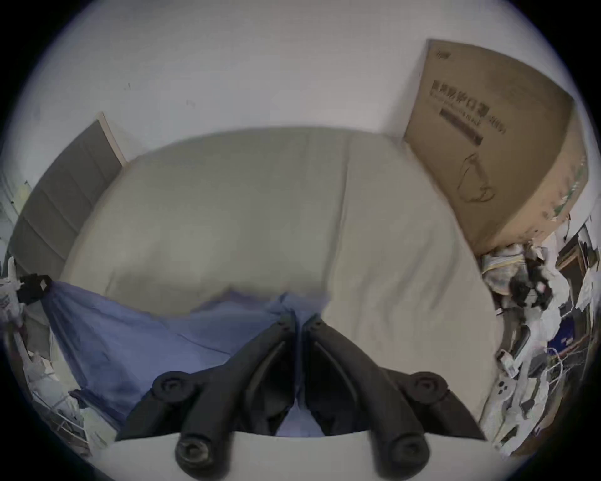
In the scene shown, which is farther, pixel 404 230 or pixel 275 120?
pixel 275 120

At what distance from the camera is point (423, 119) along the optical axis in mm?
464

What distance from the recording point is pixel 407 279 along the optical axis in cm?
28.5

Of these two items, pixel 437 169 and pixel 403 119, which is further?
pixel 403 119

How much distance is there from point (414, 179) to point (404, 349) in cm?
46.3

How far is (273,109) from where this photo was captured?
576 millimetres

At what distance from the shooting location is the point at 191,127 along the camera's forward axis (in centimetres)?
60.1

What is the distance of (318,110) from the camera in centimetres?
57.7

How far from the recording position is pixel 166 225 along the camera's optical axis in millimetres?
356

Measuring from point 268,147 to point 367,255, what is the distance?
1.504ft

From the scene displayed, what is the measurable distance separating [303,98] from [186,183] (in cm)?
52.2

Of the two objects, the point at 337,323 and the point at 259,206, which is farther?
the point at 259,206

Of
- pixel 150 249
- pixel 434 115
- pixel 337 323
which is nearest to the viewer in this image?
pixel 337 323

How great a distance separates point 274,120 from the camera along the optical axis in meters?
0.61

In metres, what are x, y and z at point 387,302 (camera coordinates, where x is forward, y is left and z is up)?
(0.266, -0.147, -0.103)

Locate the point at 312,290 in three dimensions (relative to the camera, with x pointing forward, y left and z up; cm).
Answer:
(28.0, -2.0, -7.9)

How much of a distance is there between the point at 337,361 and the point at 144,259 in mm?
448

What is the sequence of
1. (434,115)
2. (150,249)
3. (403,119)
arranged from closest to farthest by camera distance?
1. (150,249)
2. (434,115)
3. (403,119)

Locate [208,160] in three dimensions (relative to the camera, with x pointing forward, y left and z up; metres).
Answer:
(0.503, 0.305, 0.269)

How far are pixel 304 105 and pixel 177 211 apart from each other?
0.59 m

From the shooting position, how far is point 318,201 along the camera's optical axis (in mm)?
385

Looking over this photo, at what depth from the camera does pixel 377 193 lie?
1.320 feet

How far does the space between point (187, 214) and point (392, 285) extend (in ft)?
1.53
